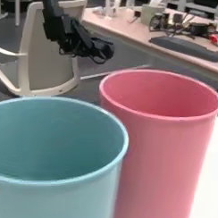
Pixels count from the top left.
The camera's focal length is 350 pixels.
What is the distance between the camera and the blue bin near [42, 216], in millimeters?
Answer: The camera is 292 mm from the blue bin near [42, 216].
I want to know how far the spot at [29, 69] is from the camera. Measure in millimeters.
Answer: Around 1939 mm.
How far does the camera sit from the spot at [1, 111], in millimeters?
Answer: Close to 395 mm.
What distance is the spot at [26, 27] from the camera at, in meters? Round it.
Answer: Its depth is about 1.85 m.
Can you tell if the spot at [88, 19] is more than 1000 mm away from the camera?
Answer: Yes.
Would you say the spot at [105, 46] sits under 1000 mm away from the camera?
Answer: Yes.
